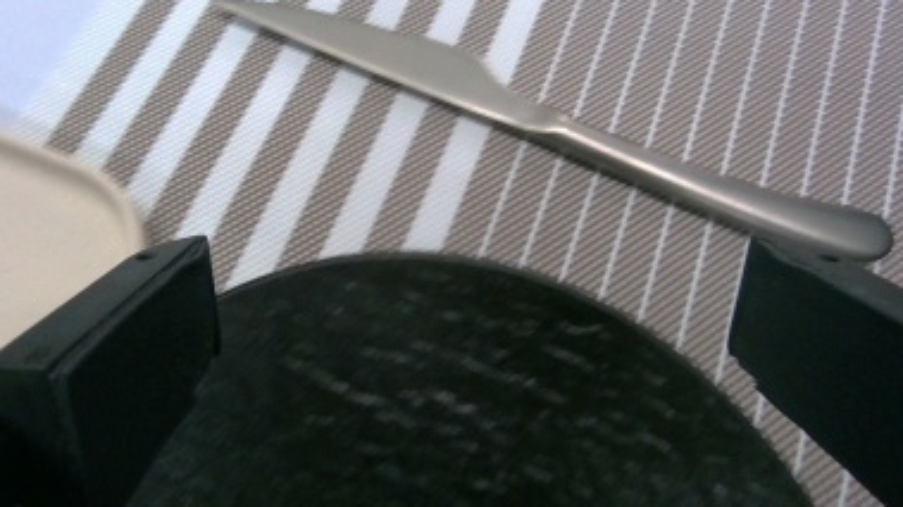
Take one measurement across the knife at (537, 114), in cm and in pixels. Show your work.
True size: about 21.9 cm
Edges: (256, 3), (883, 252)
Size in pixels = sqrt((883 - 256)^2 + (252 - 3)^2) = 675 px
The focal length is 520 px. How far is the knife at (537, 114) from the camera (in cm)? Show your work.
Depth = focal length * true size / size in pixels = 520 * 21.9 / 675 = 16.9 cm
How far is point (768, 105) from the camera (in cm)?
17.5
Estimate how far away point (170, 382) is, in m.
0.074
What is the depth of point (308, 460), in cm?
13.0
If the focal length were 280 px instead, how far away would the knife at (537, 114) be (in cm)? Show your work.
Depth = focal length * true size / size in pixels = 280 * 21.9 / 675 = 9.1 cm
